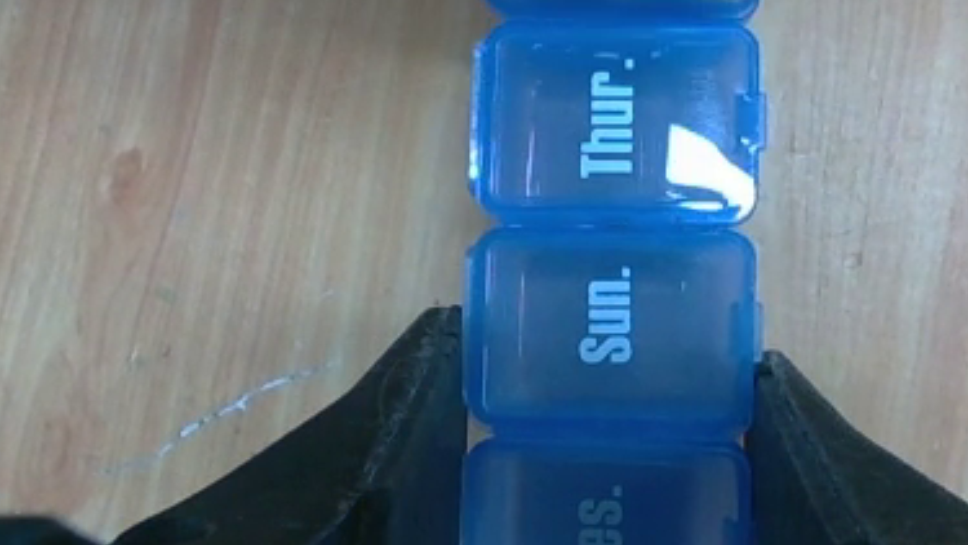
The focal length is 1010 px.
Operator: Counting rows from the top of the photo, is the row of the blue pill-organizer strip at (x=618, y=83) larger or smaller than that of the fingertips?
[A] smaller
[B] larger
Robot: A
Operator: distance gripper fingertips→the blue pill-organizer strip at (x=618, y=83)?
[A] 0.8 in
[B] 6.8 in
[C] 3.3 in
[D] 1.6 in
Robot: D
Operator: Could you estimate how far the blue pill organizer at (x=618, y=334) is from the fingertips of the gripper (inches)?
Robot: 0.7 in.
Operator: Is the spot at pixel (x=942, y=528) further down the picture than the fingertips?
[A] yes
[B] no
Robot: A
